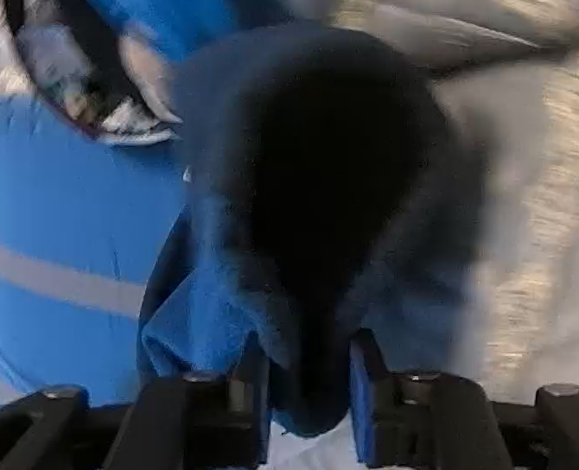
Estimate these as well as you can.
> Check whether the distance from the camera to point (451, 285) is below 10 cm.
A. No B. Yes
A.
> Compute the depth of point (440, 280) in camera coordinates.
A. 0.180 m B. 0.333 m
A.
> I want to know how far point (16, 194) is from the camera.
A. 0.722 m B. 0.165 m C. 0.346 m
A.
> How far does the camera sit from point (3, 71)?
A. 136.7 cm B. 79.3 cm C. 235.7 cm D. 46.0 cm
B.
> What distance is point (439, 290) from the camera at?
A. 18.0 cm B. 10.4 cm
A.
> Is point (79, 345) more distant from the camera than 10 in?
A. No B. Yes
B.
